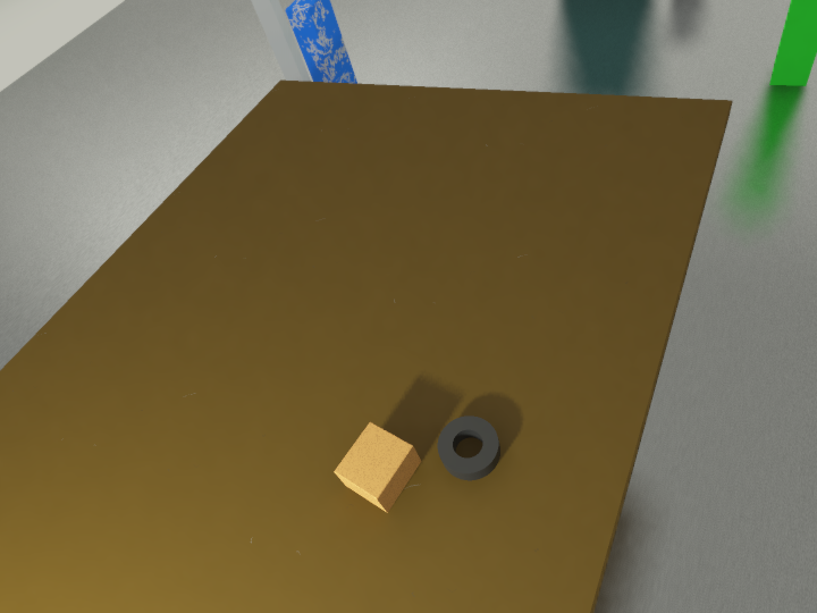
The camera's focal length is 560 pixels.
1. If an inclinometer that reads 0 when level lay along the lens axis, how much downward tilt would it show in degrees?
49 deg.
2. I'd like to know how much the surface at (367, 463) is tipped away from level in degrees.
0 deg.
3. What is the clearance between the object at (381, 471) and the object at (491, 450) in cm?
2.2 cm.
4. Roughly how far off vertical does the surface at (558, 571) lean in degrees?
90 deg.
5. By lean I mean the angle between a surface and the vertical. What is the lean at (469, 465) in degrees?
90 deg.
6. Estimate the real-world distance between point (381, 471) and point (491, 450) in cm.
11.5 cm.
